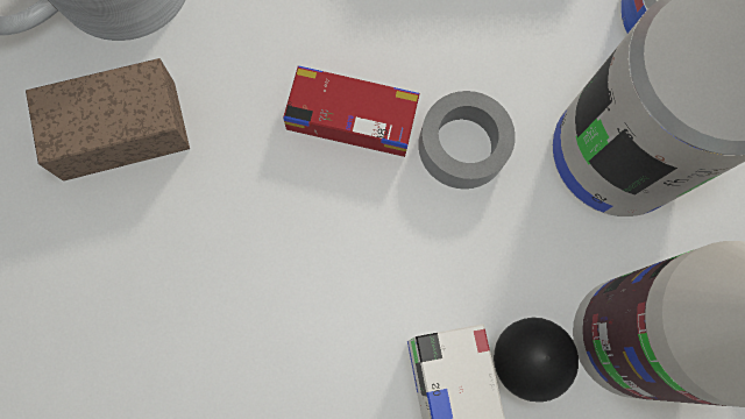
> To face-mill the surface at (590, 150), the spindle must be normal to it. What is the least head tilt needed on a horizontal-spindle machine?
0 degrees
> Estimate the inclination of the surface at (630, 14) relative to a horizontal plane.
90 degrees
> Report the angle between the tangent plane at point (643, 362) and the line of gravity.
0 degrees
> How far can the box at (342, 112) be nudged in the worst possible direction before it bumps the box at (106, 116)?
5.3 centimetres
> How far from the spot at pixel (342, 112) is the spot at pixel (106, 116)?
11.9 centimetres
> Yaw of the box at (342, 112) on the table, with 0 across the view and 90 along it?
13 degrees
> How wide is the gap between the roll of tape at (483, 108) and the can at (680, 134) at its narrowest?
2.4 centimetres
